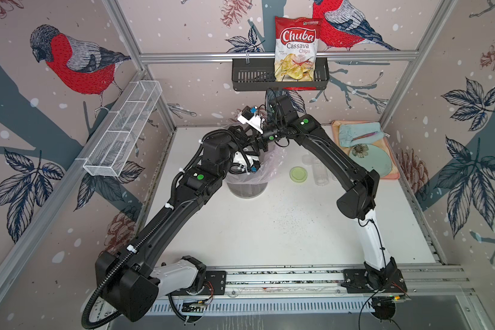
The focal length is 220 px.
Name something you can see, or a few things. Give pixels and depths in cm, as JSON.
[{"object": "short clear mung bean jar", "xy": [321, 172], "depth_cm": 101.2}, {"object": "Chuba cassava chips bag", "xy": [297, 40], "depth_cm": 85.7}, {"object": "teal oval plate", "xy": [372, 156], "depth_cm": 108.6}, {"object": "white wire mesh shelf", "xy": [116, 140], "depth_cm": 76.2}]
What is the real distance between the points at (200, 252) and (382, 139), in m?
1.03
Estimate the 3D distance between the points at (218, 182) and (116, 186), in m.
0.53
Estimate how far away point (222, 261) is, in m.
0.80
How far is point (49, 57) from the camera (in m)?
0.59
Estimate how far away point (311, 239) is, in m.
0.84
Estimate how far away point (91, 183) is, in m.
0.72
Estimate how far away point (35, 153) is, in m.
0.55
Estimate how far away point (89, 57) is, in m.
0.72
